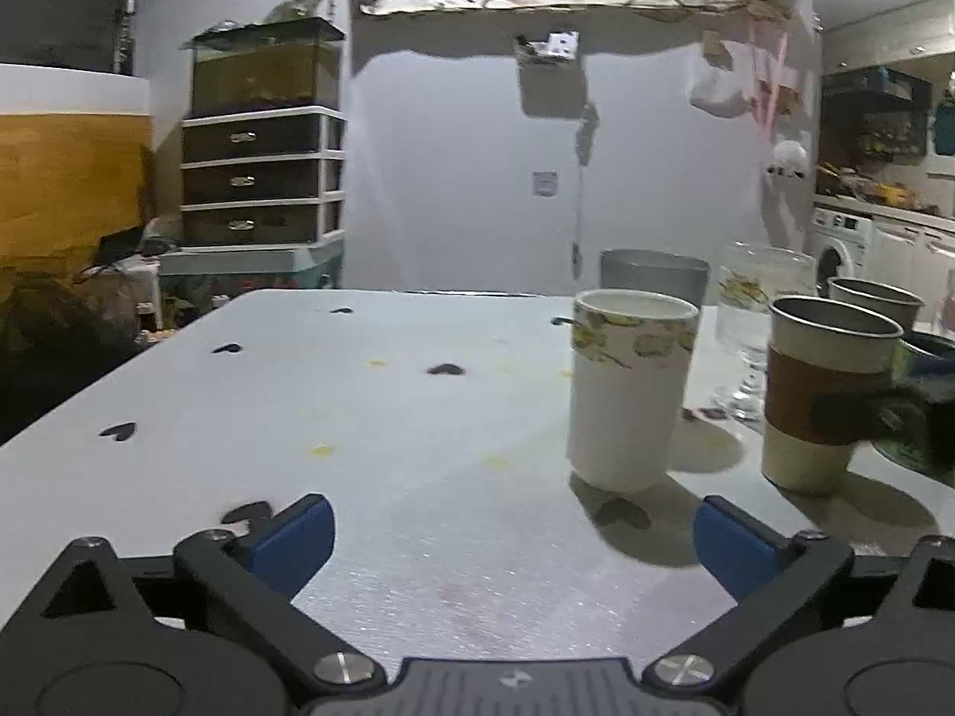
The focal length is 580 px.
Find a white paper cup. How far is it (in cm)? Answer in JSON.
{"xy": [632, 342], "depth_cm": 27.1}
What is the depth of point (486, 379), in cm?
46.6
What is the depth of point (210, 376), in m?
0.44
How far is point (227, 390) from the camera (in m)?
0.42
